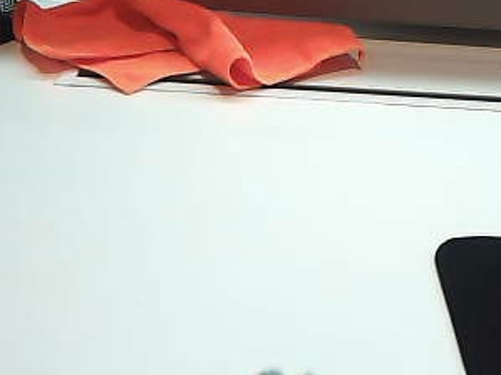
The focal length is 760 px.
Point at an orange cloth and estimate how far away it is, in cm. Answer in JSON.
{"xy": [123, 32], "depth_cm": 65.7}
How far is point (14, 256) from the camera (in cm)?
39.0
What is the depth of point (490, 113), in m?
0.611
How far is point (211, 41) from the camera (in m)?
0.608
